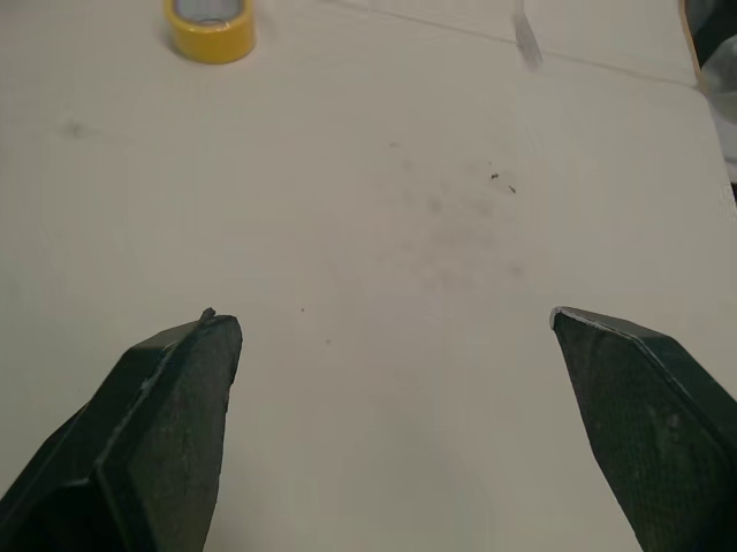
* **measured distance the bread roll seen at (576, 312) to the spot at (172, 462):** Not visible.
* **yellow tape roll (x, y):** (210, 25)
* **distance between the spot at (177, 48) and the spot at (476, 194):** 0.180 m.
